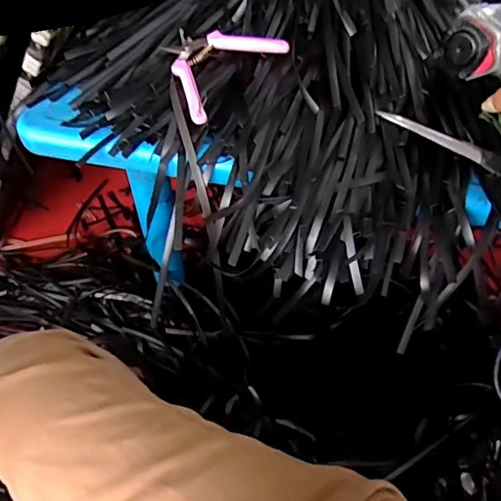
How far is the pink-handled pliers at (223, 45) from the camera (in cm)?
56.4
